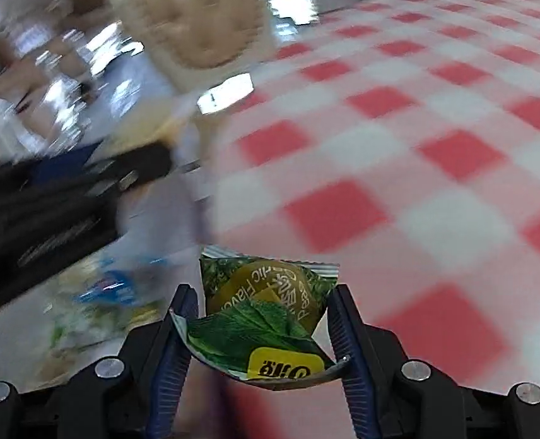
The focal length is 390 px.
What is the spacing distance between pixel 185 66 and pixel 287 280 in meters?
1.03

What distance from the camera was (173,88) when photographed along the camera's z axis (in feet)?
3.33

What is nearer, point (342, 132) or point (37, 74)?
point (342, 132)

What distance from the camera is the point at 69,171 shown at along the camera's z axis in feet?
0.58

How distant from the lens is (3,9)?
9.620ft

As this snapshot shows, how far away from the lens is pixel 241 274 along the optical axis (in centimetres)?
11.9

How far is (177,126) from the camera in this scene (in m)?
0.19

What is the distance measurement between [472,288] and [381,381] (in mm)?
142

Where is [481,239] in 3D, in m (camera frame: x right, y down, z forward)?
(0.128, 0.013, 0.211)

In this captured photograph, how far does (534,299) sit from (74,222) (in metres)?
0.22

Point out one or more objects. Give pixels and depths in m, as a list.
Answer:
- green snack packet (267, 317): 0.105 m

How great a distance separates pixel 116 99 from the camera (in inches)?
116.48

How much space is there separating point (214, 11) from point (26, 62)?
2.01 meters

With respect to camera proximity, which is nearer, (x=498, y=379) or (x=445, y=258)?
(x=498, y=379)

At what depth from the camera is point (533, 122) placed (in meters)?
0.28

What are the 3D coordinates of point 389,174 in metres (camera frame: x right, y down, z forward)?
(0.088, -0.033, 0.274)

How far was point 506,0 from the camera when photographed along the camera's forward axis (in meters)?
0.58

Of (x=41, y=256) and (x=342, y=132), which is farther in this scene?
(x=342, y=132)
